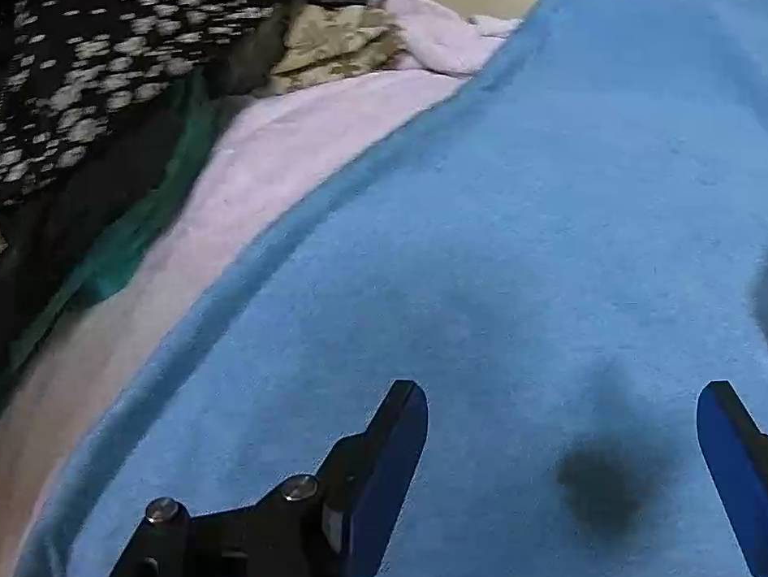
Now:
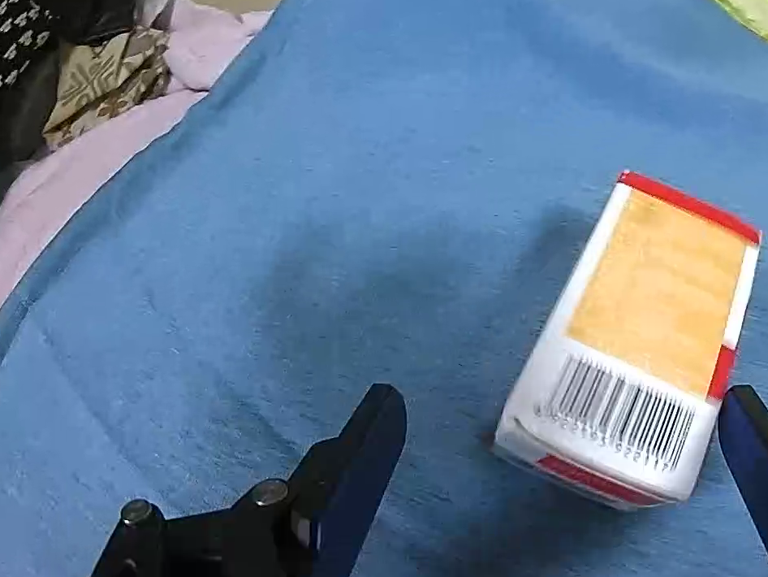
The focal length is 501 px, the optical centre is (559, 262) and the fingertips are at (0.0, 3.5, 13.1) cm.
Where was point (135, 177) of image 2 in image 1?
[431, 130]
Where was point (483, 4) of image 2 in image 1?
[692, 50]
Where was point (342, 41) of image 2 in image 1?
[582, 58]
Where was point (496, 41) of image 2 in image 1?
[706, 82]
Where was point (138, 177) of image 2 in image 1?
[434, 130]
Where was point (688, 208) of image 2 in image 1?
out of view
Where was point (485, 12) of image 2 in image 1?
[694, 57]
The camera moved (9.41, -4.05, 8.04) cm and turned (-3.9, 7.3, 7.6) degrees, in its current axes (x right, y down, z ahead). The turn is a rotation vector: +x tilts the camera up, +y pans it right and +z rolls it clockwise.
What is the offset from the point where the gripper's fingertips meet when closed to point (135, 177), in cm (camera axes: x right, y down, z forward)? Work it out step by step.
Same point in image 1: (431, 130)
Lens distortion: too large to triangulate
Estimated depth ≈ 18.9 cm
Right of the camera ≈ -22.2 cm
Down from the camera ≈ -4.5 cm
Offset = (right, down, depth) - fingertips = (-22.2, -4.5, 18.9) - (0.0, 3.5, 13.1) = (-22.2, -8.0, 5.8) cm
Between the fingers? no
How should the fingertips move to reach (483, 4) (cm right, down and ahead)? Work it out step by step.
Same point in image 1: (692, 50)
Lens distortion: too large to triangulate
Estimated depth ≈ 28.7 cm
Right of the camera ≈ -4.8 cm
Down from the camera ≈ -16.5 cm
Offset = (right, down, depth) - fingertips = (-4.8, -16.5, 28.7) - (0.0, 3.5, 13.1) = (-4.8, -20.0, 15.6) cm
Between the fingers? no
